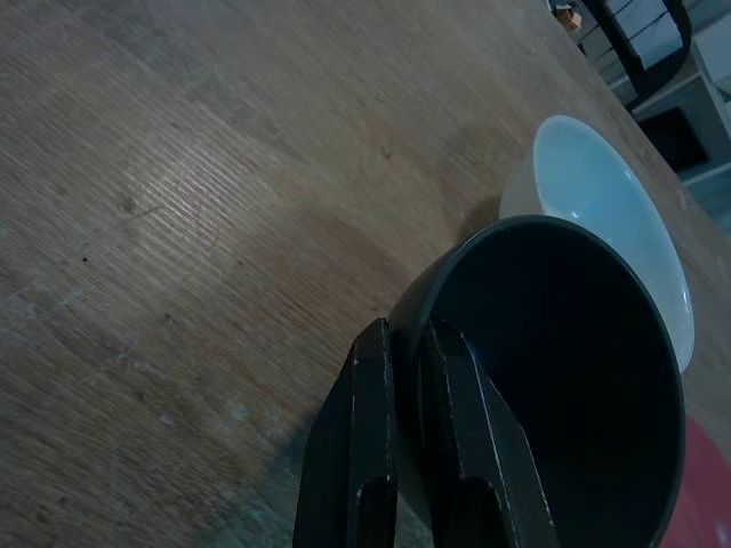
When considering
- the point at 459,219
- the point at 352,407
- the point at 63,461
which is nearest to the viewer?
the point at 352,407

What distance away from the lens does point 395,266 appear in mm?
203

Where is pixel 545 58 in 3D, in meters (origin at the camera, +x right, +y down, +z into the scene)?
(0.162, -0.201, 0.428)

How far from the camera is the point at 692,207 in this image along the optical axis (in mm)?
543

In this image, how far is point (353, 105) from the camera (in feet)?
0.749

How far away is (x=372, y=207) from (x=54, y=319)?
0.128 metres

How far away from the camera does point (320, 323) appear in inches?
6.63

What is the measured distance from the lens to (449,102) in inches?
11.31

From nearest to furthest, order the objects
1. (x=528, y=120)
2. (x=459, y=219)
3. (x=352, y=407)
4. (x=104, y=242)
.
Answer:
(x=352, y=407) → (x=104, y=242) → (x=459, y=219) → (x=528, y=120)

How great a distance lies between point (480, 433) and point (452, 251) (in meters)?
0.044

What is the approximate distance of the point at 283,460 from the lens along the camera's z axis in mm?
143

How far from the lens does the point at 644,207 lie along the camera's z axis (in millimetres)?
300

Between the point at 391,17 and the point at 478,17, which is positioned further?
the point at 478,17

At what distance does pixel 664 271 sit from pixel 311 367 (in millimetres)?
238

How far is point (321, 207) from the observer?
191 mm

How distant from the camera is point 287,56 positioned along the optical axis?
213 millimetres

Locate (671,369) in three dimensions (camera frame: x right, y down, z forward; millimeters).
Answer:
(82, 25, 127)

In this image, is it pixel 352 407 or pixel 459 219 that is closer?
pixel 352 407

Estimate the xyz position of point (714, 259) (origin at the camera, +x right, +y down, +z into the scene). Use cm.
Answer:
(37.9, -2.0, 51.2)

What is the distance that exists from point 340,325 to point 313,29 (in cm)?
15.5

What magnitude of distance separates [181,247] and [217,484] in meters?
0.071

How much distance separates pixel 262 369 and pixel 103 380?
0.044 meters

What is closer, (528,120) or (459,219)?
(459,219)
